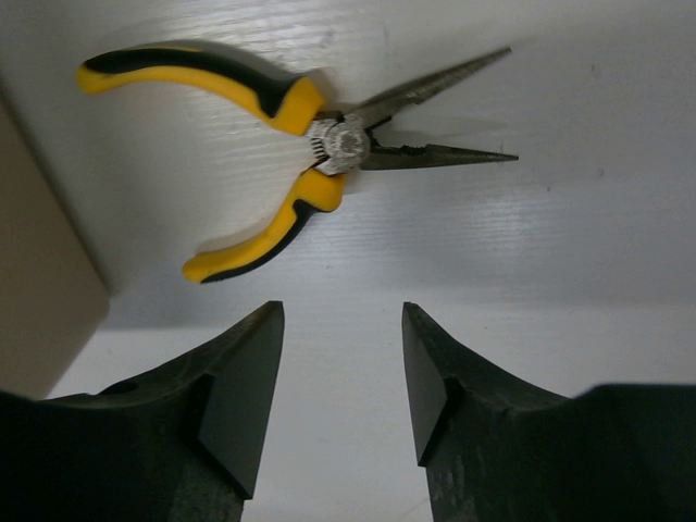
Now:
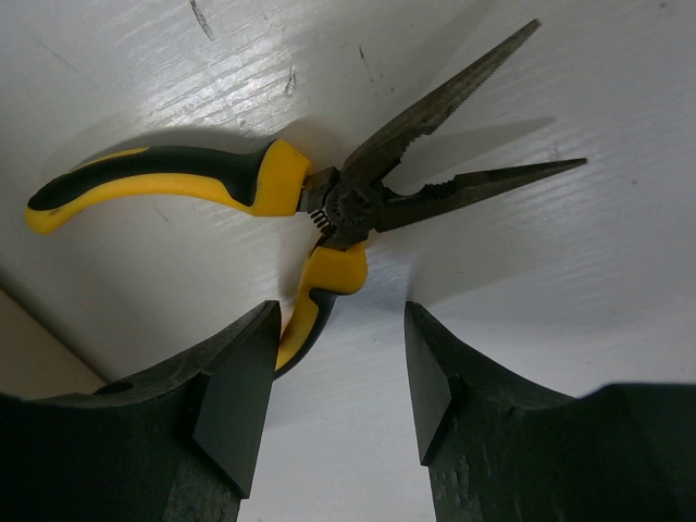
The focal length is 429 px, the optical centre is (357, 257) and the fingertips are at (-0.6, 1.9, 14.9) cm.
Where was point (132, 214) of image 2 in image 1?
[165, 102]
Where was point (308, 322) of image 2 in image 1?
[284, 227]
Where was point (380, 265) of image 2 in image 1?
[354, 196]
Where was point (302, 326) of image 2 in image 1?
[278, 230]
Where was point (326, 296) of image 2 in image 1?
[306, 208]
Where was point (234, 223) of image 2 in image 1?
[245, 135]
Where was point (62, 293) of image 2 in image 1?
[74, 153]
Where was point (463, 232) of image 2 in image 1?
[420, 192]
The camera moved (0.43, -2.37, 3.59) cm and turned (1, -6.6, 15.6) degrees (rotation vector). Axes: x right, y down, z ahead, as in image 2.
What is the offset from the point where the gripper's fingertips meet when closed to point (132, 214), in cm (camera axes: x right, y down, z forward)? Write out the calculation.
Match in image 1: (165, 102)
Lens distortion: small
With the camera's turn undone = (165, 102) rotated by (-1, 6.6, -15.6) degrees = (191, 165)
Shift in x = 191 - 132 = 59 px
Pixels from centre = 191 - 357 = -166 px
Depth = (focal length · move right - pixels from centre · move ahead) / shift = (429 · 0.43 - (-166) · 3.59) / 59 = (184.47 - (-595.94)) / 59 = 780.41 / 59 = 13.2 cm
Right of the camera = (x - centre x) · depth / focal length = (132 - 357) · 13.2 / 429 = -6.9 cm
Down from the camera = (y - centre y) · depth / focal length = (214 - 257) · 13.2 / 429 = -1.3 cm
From the fingertips = (right, down, depth) - fingertips = (-6.9, -1.3, 13.2) - (-0.6, 1.9, 14.9) = (-6.3, -3.2, -1.7) cm
Between the fingers? no
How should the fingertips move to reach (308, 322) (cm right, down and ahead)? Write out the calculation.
Match in image 1: (284, 227)
Lens distortion: small
With the camera's turn undone = (284, 227) rotated by (-1, 6.6, -15.6) degrees = (329, 249)
Shift in y = 249 - 322 = -73 px
Pixels from centre = 249 - 257 = -8 px
Depth = (focal length · move down - pixels from centre · move ahead) / shift = (429 · (-2.37) - (-8) · 3.59) / (-73) = (-1016.73 - (-28.72)) / (-73) = -988.01 / (-73) = 13.5 cm
Right of the camera = (x - centre x) · depth / focal length = (308 - 357) · 13.5 / 429 = -1.5 cm
Down from the camera = (y - centre y) · depth / focal length = (322 - 257) · 13.5 / 429 = 2.0 cm
From the fingertips = (right, down, depth) - fingertips = (-1.5, 2.0, 13.5) - (-0.6, 1.9, 14.9) = (-0.9, 0.1, -1.4) cm
Between the fingers? yes
